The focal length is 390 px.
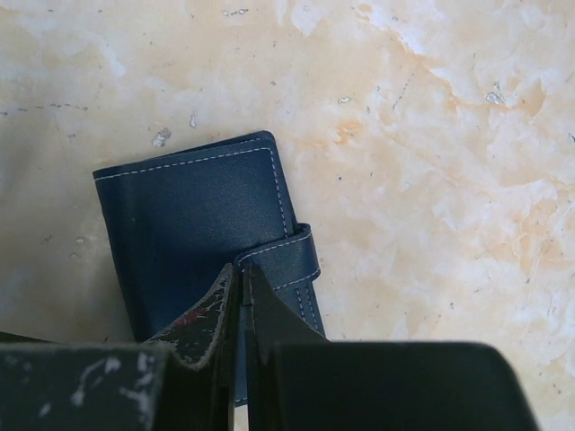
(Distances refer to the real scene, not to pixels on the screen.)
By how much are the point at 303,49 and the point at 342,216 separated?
3.11 inches

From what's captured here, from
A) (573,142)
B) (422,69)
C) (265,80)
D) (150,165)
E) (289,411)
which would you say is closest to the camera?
(289,411)

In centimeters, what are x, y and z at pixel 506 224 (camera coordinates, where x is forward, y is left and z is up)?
(21.8, -11.7, -0.5)

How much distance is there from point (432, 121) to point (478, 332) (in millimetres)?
114

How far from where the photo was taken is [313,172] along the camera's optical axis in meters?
0.181

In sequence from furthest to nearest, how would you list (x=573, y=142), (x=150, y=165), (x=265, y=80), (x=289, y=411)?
(x=573, y=142)
(x=265, y=80)
(x=150, y=165)
(x=289, y=411)

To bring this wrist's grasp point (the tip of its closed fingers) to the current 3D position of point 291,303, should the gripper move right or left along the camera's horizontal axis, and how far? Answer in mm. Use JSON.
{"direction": "right", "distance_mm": 19}

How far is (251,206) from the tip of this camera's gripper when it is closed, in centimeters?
2.6

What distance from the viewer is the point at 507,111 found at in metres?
0.217

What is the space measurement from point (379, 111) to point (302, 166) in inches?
1.90

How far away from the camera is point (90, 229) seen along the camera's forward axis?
15.0cm

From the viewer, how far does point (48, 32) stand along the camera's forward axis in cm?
14.4

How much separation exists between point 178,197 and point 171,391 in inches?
4.52

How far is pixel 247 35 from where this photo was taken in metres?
0.170

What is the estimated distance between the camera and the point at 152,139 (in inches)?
6.20

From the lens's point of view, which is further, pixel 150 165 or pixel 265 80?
pixel 265 80

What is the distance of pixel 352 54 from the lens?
0.186 m

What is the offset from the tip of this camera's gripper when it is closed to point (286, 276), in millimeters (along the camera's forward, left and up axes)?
(11, -16, -3)

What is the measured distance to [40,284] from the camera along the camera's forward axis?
14.5cm

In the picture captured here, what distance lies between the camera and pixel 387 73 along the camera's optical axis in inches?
7.58

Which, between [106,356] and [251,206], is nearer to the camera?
[106,356]

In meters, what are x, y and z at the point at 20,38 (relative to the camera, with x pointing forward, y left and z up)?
(0.140, 0.103, 0.069)

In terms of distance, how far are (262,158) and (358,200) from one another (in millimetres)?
56

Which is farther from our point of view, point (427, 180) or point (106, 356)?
point (427, 180)

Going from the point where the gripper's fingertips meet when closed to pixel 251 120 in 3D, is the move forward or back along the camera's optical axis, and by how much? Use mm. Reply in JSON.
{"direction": "forward", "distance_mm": 23}

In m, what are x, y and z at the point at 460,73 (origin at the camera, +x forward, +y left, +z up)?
(0.206, -0.088, 0.073)

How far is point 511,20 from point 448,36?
42 millimetres
